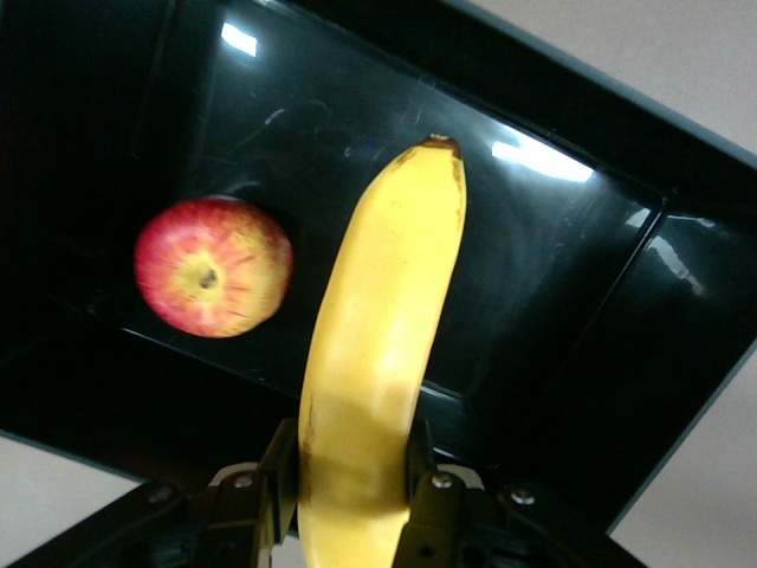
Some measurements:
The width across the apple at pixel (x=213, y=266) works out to 3 inches.
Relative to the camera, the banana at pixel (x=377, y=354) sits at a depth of 5 inches.
